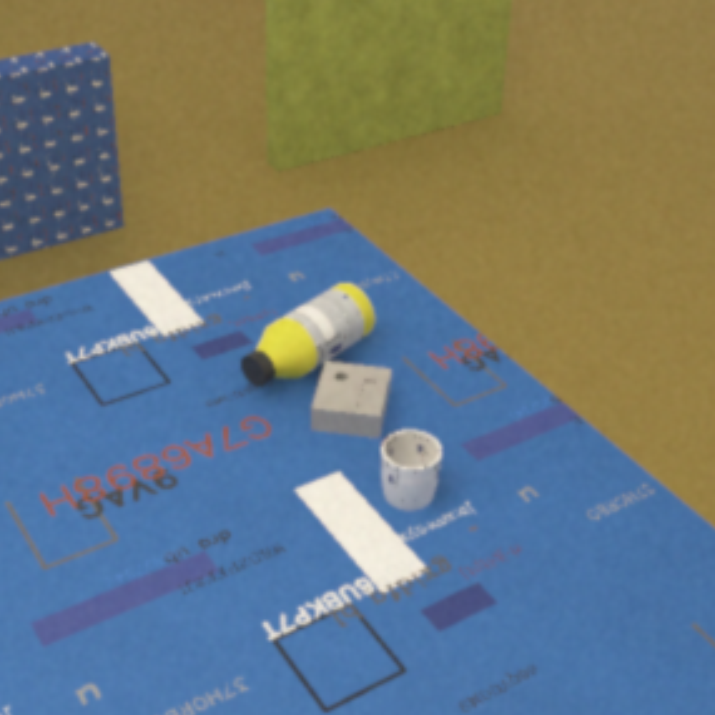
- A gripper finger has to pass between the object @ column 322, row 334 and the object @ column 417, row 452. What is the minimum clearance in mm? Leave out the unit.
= 136
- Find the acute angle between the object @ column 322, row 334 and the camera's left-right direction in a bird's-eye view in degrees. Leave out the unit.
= 49
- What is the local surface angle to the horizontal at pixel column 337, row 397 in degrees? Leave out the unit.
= 2
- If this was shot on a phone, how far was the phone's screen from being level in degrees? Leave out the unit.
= 54
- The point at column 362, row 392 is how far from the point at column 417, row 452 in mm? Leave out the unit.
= 94
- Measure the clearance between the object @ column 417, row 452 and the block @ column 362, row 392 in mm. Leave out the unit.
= 48
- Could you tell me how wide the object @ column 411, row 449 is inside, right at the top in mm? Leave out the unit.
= 43
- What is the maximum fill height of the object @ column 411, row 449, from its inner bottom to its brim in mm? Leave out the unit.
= 41
